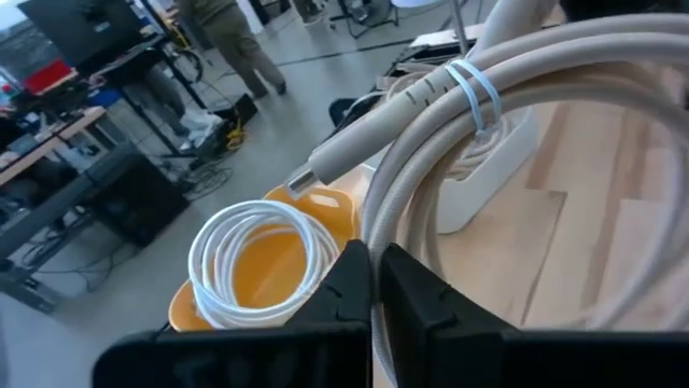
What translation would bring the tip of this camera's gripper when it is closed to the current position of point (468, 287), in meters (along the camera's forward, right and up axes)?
(0.222, 0.105, -0.066)

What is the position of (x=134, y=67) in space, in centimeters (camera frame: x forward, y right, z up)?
(254.7, -157.6, 96.2)

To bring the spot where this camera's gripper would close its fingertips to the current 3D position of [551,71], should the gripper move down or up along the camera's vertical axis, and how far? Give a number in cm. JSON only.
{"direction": "up", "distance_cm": 5.3}

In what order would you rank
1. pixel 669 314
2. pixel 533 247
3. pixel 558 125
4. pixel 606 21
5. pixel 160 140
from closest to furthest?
pixel 606 21 < pixel 669 314 < pixel 533 247 < pixel 558 125 < pixel 160 140

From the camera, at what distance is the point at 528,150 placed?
1.363 feet

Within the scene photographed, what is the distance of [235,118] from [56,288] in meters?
1.855

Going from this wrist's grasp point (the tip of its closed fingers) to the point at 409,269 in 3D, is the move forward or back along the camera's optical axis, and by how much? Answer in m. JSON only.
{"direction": "back", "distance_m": 0.025}

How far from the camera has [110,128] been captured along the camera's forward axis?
2.479 metres

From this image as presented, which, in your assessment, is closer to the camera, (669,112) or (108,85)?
(669,112)

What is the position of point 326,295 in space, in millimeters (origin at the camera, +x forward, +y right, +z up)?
(71, -4, -20)

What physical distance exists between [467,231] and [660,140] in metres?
0.220

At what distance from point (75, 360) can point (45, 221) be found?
912 millimetres

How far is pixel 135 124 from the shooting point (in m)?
2.849

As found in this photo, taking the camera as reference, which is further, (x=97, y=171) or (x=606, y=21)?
(x=97, y=171)

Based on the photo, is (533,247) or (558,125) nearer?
(533,247)

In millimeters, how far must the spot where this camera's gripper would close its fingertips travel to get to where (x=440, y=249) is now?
283

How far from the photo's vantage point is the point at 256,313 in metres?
0.337

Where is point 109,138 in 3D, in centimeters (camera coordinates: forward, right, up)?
(251.8, -173.8, 43.3)

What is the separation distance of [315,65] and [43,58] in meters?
2.303

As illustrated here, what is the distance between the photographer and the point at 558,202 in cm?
35.8

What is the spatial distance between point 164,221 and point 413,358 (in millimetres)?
2774

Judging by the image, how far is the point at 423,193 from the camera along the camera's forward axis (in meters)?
0.107

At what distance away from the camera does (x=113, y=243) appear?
102.78 inches

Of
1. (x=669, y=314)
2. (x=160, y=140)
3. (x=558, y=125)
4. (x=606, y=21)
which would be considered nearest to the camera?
(x=606, y=21)

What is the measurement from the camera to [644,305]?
263mm

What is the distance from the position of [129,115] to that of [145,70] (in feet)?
1.409

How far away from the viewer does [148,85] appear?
2.740 m
